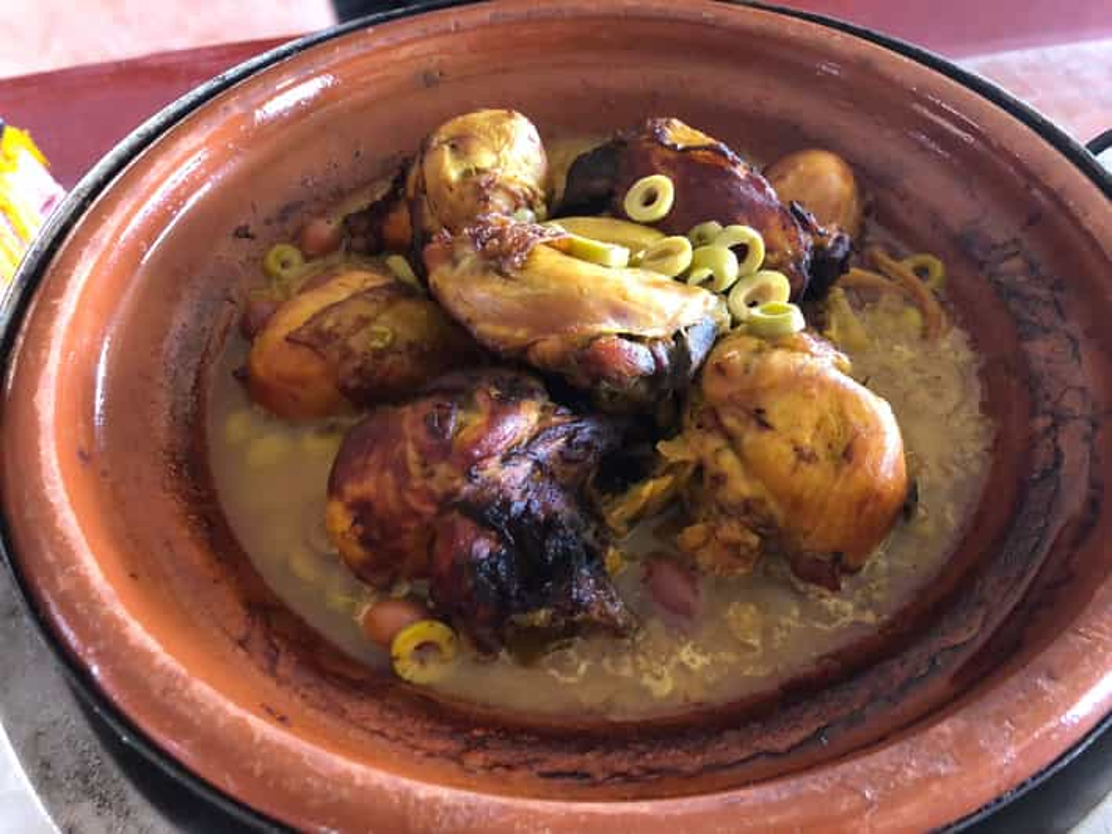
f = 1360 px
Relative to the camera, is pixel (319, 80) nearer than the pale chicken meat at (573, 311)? No.
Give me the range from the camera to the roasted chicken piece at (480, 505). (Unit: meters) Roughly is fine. Its depth is about 0.43 meters.
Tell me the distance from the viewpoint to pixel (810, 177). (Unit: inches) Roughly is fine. Estimated at 21 inches.
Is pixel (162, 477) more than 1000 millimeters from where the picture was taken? No.
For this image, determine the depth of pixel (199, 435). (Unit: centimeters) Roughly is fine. Estimated at 50 centimeters.
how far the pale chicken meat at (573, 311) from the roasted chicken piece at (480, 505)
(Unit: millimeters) Straight line: 71 millimeters.
